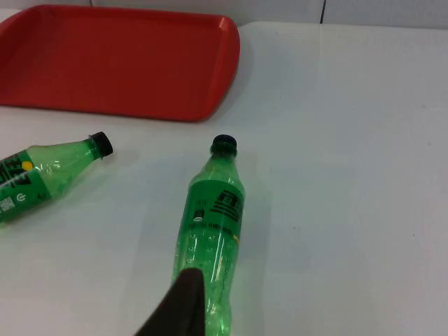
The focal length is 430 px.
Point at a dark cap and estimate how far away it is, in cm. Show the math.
Position in the image: (100, 139)
Opposite edges: (96, 133), (108, 154)
Apparent span = sqrt((108 - 96)**2 + (154 - 133)**2) = 24 px
Real span ~ 2.8 cm
Depth = focal length * real span / apparent span = 430 * 2.8 / 24 = 50.2 cm
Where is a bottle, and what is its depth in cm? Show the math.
Position in the image: (211, 227)
Opposite edges: (179, 231), (239, 237)
Apparent span = sqrt((239 - 179)**2 + (237 - 231)**2) = 60 px
Real span ~ 5.8 cm
Depth = focal length * real span / apparent span = 430 * 5.8 / 60 = 41.6 cm
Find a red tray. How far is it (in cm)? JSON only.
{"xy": [108, 61], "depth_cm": 65.8}
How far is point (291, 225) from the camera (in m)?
0.464
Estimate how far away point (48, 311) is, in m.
0.405
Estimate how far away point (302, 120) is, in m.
0.571
